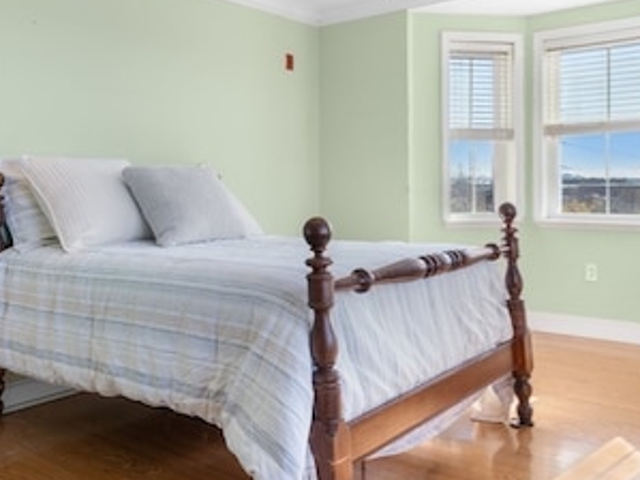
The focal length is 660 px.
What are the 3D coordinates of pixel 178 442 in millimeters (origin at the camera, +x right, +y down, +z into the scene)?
(-604, 858, 2895)

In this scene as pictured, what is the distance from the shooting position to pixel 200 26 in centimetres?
410

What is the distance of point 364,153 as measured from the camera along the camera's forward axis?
487 centimetres

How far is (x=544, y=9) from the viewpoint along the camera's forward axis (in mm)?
4575

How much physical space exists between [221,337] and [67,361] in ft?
2.94

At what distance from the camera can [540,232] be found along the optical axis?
4837 mm

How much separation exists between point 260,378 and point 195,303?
42 centimetres

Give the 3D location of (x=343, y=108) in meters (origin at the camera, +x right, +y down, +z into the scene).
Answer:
(0.18, -1.02, 4.96)

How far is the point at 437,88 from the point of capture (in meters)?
4.76

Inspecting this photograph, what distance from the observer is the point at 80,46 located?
11.4 ft

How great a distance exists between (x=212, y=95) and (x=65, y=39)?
41.5 inches

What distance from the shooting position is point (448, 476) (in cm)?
251

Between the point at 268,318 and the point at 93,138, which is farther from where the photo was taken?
the point at 93,138

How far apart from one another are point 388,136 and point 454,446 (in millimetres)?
2517

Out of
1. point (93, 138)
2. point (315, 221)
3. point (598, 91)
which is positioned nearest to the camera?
point (315, 221)

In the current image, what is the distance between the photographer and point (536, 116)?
4.77m

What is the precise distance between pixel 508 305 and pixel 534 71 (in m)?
2.48

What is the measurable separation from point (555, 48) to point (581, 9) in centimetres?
31

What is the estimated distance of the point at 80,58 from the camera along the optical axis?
346 centimetres

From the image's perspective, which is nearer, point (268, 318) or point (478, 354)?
point (268, 318)

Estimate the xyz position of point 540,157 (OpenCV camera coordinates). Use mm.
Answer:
(1627, -618, 4780)

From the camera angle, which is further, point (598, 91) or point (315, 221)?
point (598, 91)

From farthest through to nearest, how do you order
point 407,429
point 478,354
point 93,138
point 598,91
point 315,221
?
1. point 598,91
2. point 93,138
3. point 478,354
4. point 407,429
5. point 315,221
